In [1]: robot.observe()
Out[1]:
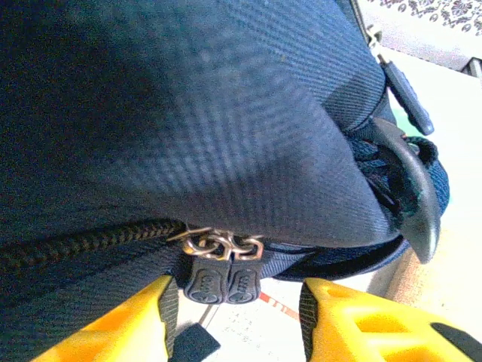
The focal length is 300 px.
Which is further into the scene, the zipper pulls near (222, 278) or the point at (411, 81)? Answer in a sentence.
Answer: In terms of distance to the camera, between the zipper pulls near (222, 278) and the point at (411, 81) the larger belongs to the point at (411, 81).
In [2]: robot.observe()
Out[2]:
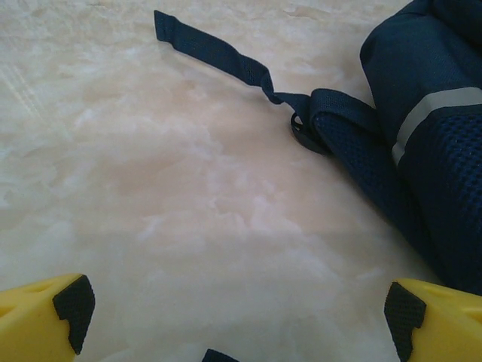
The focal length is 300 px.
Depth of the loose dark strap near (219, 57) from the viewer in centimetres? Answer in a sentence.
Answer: From the viewpoint of this photo, the loose dark strap near (219, 57) is 23.7cm away.
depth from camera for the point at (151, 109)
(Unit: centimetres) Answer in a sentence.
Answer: Seen from the camera, the point at (151, 109) lies at a depth of 21.9cm.
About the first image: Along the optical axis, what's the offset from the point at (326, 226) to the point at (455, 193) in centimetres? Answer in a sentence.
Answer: Behind the point at (326, 226), at a greater camera distance, sits the point at (455, 193), by 26.3cm.
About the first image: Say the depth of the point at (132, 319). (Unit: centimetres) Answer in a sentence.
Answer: The range from the camera to the point at (132, 319) is 6.6cm.
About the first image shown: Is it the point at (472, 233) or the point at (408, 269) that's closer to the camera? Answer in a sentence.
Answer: Of the point at (472, 233) and the point at (408, 269), the shallower in depth is the point at (408, 269).
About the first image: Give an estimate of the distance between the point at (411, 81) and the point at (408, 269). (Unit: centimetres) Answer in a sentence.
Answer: A straight line from the point at (411, 81) to the point at (408, 269) would be 35.7cm long.
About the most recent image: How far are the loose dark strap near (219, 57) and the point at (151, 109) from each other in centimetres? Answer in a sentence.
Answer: Measured point to point, the loose dark strap near (219, 57) and the point at (151, 109) are 7.0cm apart.
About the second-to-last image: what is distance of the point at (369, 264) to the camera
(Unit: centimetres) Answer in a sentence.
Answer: From the look of it, the point at (369, 264) is 11.3cm from the camera.
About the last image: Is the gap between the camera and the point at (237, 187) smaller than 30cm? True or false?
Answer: true
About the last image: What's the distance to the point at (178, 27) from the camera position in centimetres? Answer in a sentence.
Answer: The z-distance from the camera to the point at (178, 27) is 24.9cm.
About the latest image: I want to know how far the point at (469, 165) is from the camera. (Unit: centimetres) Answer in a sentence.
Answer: Looking through the camera, the point at (469, 165) is about 11.8cm away.
